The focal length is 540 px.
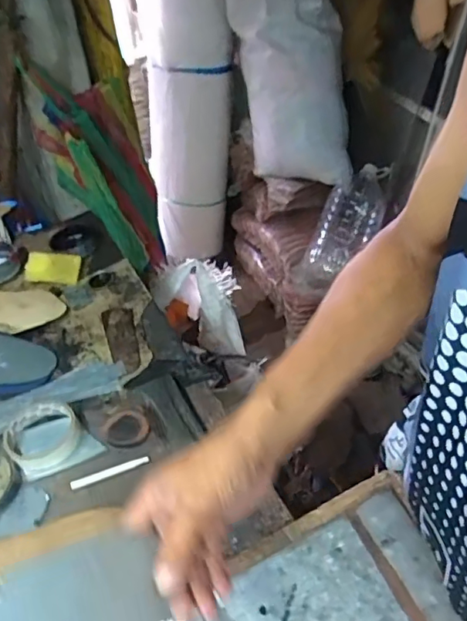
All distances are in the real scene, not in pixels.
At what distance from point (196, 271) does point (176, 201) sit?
1161 mm

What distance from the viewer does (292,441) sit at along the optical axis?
1.375 feet

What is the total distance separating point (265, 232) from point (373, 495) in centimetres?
153.8

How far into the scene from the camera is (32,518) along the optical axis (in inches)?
23.32

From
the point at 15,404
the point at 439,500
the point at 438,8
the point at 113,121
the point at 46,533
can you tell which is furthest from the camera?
the point at 438,8

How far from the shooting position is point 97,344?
80.2 centimetres

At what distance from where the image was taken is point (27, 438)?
685 mm

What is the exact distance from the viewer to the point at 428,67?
162.5 centimetres

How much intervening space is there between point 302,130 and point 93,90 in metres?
0.93

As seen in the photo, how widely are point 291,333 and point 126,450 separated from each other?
1.16 metres

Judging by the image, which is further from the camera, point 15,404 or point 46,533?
point 15,404

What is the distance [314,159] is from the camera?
1789 mm

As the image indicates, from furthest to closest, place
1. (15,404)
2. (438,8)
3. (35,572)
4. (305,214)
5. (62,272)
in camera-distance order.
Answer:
1. (305,214)
2. (438,8)
3. (62,272)
4. (15,404)
5. (35,572)

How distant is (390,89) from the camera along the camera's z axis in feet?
5.55

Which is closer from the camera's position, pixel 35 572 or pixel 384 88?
pixel 35 572

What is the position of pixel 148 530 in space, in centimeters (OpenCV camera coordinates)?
(-6.0, 15.8, 38.3)

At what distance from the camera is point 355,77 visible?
1725 mm

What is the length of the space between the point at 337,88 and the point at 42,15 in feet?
3.65

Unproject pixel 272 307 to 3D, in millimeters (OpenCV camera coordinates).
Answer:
(145, -10, 1956)

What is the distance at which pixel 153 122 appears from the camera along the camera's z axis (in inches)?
79.23

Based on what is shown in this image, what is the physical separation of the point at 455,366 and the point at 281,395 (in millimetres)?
132

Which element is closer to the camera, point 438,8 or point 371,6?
point 438,8

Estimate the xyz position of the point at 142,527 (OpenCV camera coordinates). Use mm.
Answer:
(-65, 155, 383)
